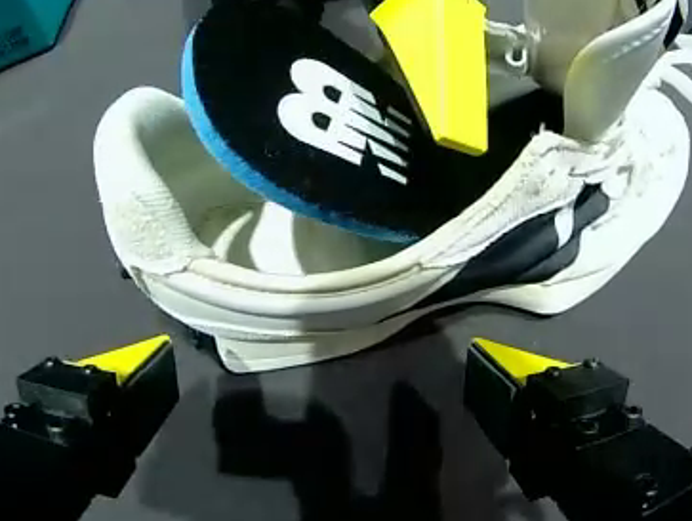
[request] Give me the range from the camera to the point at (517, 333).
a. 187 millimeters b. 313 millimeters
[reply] a. 187 millimeters
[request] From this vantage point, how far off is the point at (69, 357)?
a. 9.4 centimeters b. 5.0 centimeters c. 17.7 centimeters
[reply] c. 17.7 centimeters
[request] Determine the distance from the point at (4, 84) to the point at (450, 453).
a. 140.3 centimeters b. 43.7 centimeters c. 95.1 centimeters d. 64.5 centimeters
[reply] b. 43.7 centimeters
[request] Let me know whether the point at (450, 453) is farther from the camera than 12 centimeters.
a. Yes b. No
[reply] a. Yes
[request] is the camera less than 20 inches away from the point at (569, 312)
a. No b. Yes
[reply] b. Yes
